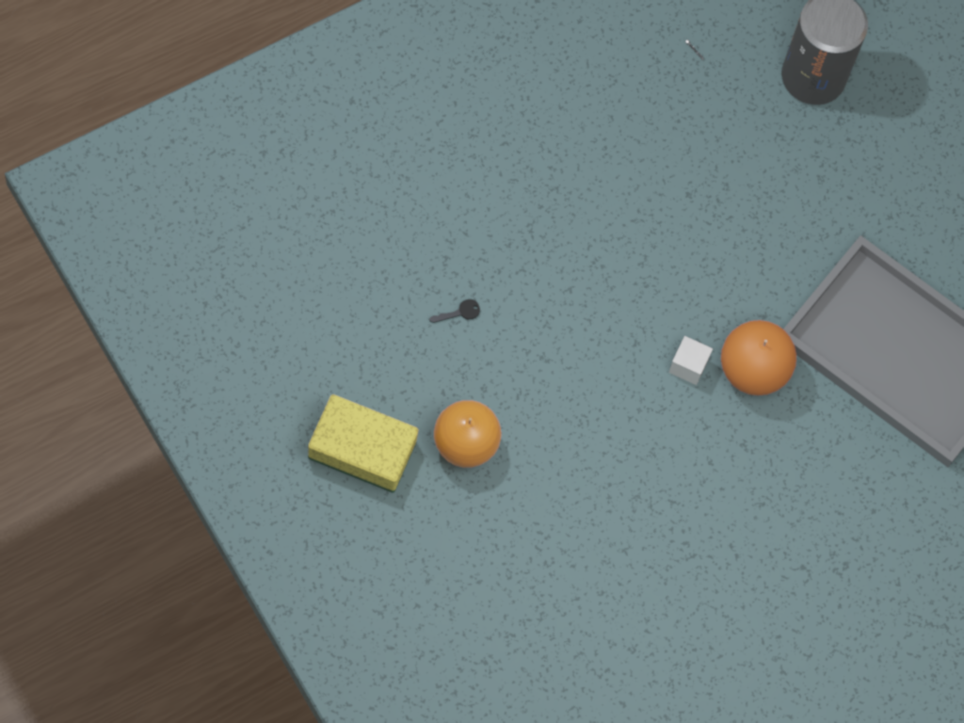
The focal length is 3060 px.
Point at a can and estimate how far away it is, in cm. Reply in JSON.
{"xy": [824, 50], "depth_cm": 294.3}
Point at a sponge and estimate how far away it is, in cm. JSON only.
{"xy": [362, 443], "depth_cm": 284.9}
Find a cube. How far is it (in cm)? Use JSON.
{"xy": [690, 361], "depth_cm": 291.0}
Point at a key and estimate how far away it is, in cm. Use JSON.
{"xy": [461, 311], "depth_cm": 294.0}
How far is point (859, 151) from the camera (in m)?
3.038
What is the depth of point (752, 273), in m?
2.980
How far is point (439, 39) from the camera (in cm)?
305.0
